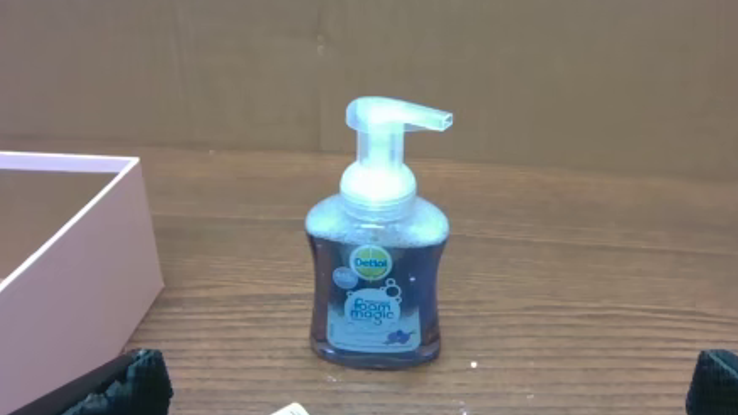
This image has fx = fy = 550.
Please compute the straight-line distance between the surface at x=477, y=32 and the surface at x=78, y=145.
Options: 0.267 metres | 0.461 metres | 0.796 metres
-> 0.461 metres
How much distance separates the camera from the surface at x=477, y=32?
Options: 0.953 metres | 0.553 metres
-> 0.553 metres
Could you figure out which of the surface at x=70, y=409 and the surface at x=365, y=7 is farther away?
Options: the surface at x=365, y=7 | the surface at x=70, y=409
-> the surface at x=365, y=7
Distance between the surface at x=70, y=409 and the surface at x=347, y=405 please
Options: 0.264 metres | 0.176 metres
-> 0.264 metres
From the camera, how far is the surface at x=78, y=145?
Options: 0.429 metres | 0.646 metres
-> 0.646 metres
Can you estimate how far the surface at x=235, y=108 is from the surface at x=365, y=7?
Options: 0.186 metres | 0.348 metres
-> 0.186 metres
